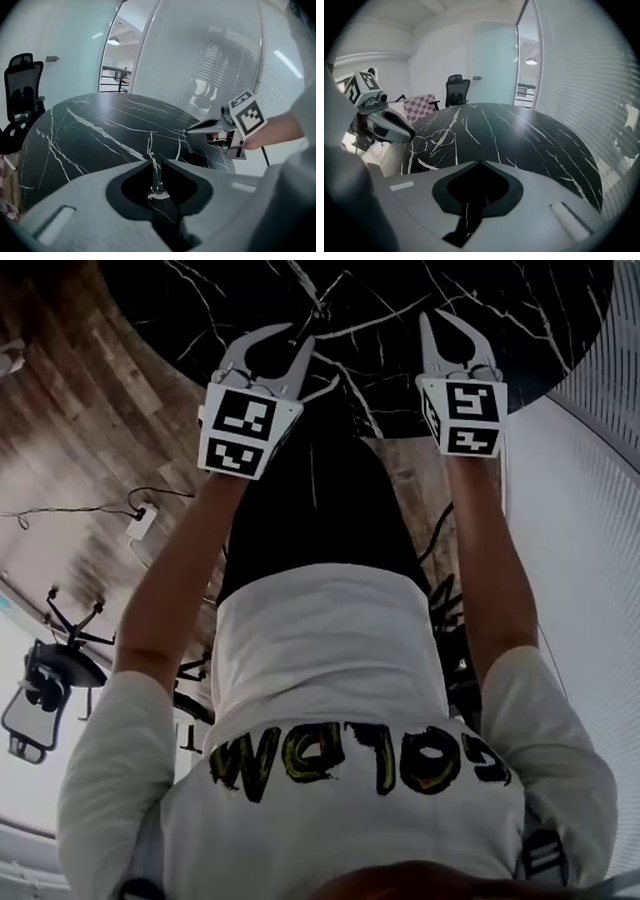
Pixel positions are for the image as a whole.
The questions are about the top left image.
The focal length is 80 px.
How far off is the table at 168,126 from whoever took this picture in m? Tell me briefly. Close to 0.322m.
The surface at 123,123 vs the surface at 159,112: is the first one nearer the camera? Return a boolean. True
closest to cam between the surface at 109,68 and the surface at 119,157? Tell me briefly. The surface at 119,157 is closer to the camera.
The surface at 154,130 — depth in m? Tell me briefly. It's roughly 0.274m from the lens.
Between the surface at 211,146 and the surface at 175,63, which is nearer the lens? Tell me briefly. It looks like the surface at 211,146 is nearer.
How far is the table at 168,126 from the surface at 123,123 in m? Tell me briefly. 0.168m or so.
